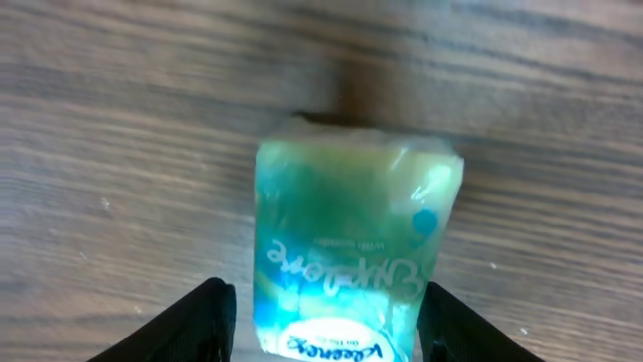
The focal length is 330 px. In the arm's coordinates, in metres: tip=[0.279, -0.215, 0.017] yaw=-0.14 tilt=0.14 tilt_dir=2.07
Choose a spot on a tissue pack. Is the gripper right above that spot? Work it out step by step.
Tissue pack: pixel (352, 241)
Where the gripper would land: (319, 297)
Error right in the image ≈ 0.009 m
Error up in the image ≈ 0.024 m
Image right, in the arm's axes = (cos(yaw), sin(yaw)) = (cos(-0.14), sin(-0.14)) = (0.990, -0.140)
Image up, in the arm's axes = (-sin(yaw), cos(yaw)) = (0.140, 0.990)
Move = error right × image right + error up × image up = 0.009 × (0.990, -0.140) + 0.024 × (0.140, 0.990) = (0.012, 0.022) m
Goal = tip + move = (0.279, -0.215) + (0.012, 0.022) = (0.291, -0.193) m
Distance to move = √(0.012² + 0.022²) = 0.025 m
Lined up (within 0.02 m)? 0.025 ≥ 0.02, so no
